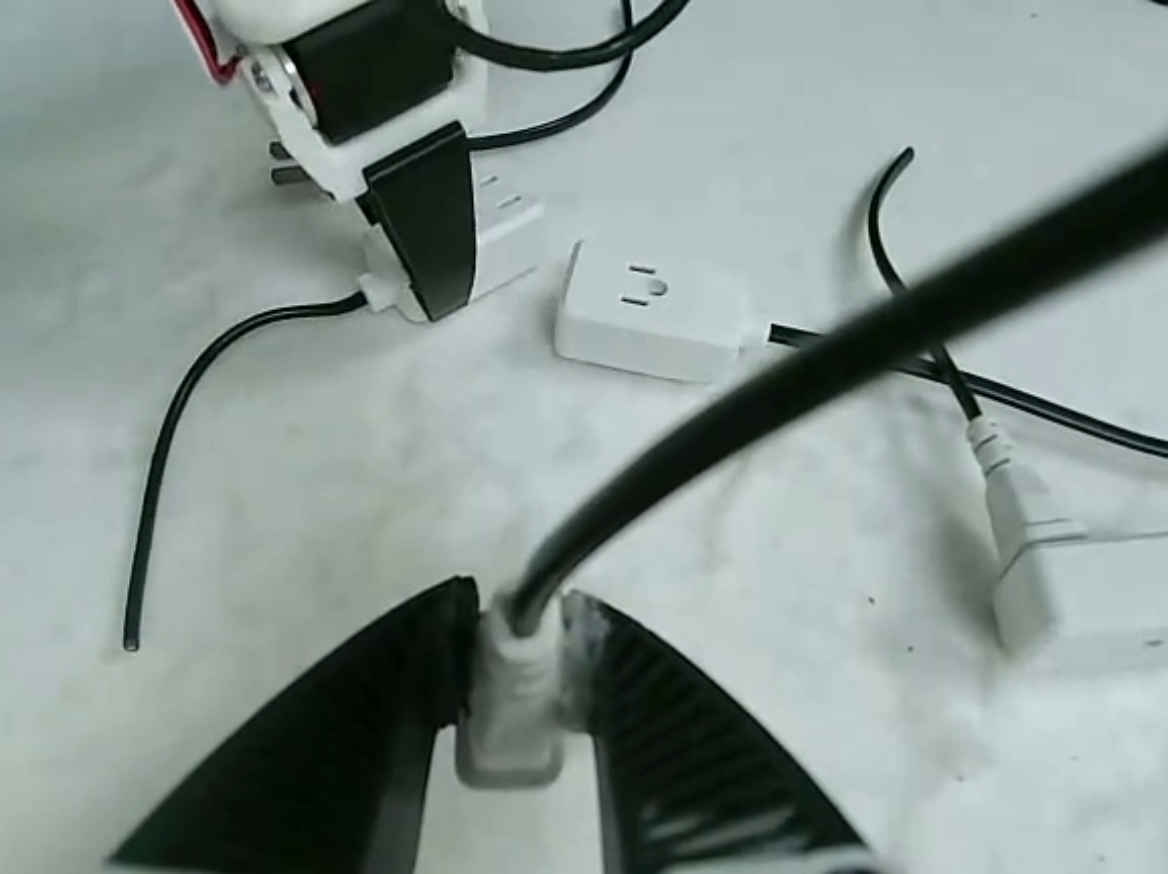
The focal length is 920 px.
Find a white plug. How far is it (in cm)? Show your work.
Location: (662, 314)
Endpoints: (565, 293), (745, 332)
Size in the image = √((745 − 565)² + (332 − 293)²) = 184 px
True size ≈ 5.0 cm
Distance from the camera = focal length × true size / size in the image = 920 × 5.0 / 184 = 25.0 cm
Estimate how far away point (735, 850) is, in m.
0.083
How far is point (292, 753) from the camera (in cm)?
9.7
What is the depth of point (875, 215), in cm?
29.1
